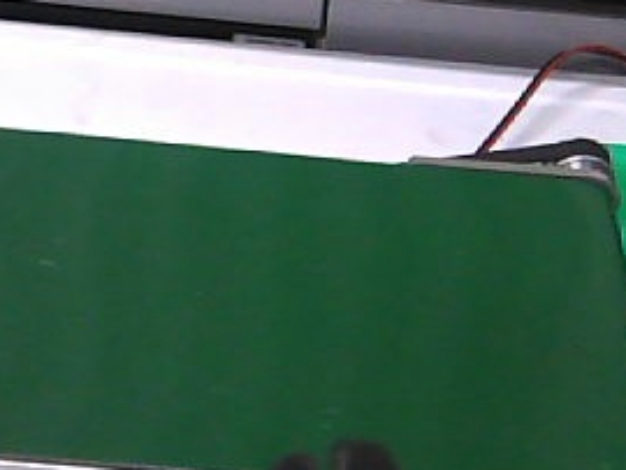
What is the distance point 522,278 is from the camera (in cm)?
37.6

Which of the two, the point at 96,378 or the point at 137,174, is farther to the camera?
the point at 137,174

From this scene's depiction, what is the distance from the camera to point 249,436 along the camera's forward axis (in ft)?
1.067

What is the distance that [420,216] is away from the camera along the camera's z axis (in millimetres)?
399

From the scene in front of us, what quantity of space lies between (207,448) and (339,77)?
292mm

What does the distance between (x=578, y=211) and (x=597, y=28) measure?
0.668 feet

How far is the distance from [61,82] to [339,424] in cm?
29.3

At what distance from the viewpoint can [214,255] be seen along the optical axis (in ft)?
1.244

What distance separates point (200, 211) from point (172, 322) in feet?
0.175

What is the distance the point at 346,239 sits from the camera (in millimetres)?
388

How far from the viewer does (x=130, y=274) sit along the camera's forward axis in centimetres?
37.0

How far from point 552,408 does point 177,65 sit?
309 mm

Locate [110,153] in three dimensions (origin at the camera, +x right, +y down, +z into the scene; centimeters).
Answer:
(-7.4, -3.0, 41.5)

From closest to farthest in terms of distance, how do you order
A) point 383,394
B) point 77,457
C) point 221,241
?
point 77,457 < point 383,394 < point 221,241

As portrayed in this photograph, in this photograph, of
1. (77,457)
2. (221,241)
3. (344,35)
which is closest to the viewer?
(77,457)

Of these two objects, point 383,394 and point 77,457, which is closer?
point 77,457

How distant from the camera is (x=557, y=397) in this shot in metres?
0.339

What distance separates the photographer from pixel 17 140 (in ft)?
1.376

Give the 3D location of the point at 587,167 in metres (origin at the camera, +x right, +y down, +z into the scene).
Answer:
(0.102, -0.025, 0.420)

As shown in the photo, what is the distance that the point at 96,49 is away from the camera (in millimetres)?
580

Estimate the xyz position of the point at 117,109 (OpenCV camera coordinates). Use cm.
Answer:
(-9.4, -6.0, 54.5)

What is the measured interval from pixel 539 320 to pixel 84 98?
27.8cm

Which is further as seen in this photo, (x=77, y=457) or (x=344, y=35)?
(x=344, y=35)
